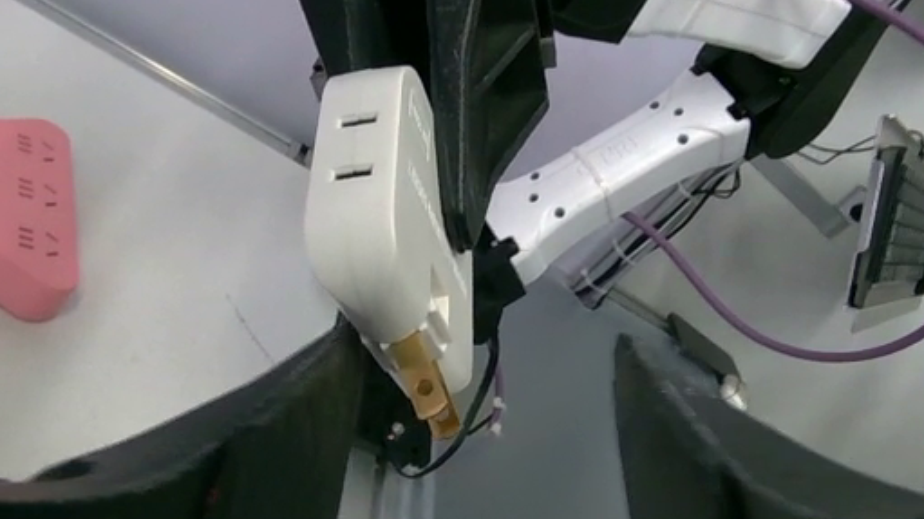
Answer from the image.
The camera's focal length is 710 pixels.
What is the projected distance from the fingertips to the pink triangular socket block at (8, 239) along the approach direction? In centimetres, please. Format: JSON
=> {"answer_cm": 17.1}
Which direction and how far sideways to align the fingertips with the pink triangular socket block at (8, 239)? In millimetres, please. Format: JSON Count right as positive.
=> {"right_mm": -277}
